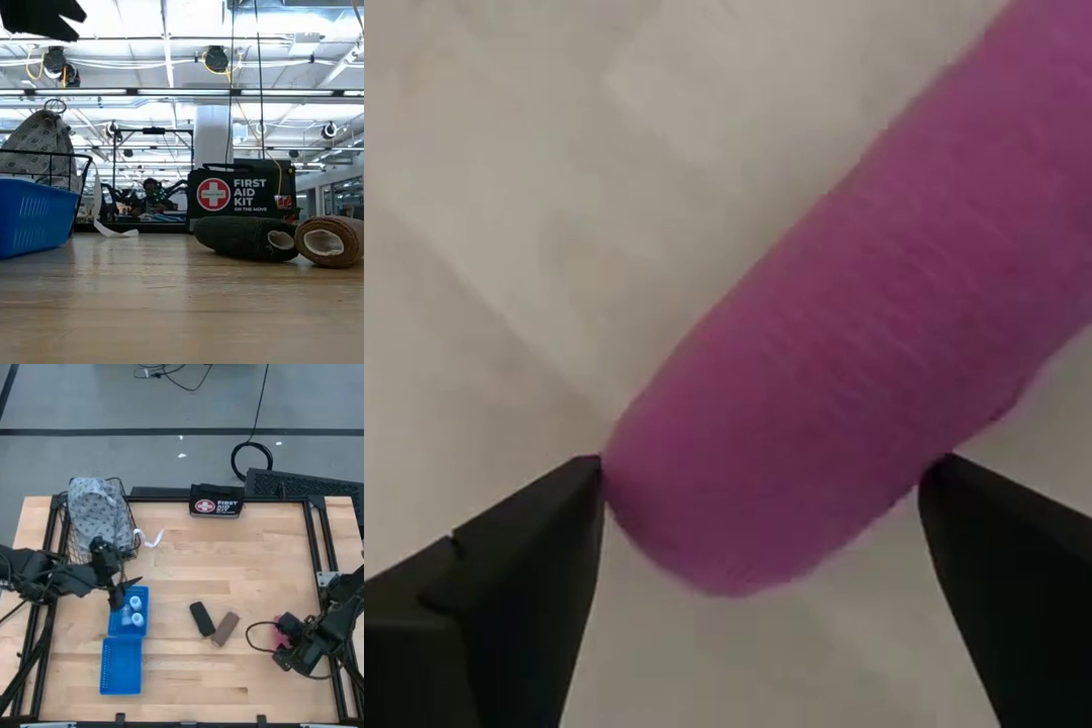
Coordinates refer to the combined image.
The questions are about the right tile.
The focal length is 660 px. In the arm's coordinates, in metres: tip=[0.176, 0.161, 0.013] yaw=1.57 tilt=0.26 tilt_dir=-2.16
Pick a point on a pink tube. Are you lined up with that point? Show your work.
Pink tube: pixel (896, 304)
Spot straight below the gripper: (760, 479)
Error right in the picture ≈ 0.019 m
Error up in the picture ≈ 0.032 m
Picture right, in the arm's axes = (cos(yaw), sin(yaw)) = (cos(1.57), sin(1.57)) = (0.001, 1.000)
Picture up, in the arm's axes = (-sin(yaw), cos(yaw)) = (-1.000, 0.001)
Move = error right × picture right + error up × picture up = 0.019 × (0.001, 1.000) + 0.032 × (-1.000, 0.001) = (-0.032, 0.019) m
Goal = tip + move = (0.176, 0.161) + (-0.032, 0.019) = (0.144, 0.180) m
Length of the move = √((-0.032)² + 0.019²) = 0.037 m
Lined up (within 0.02 m)? 0.037 ≥ 0.02, so no
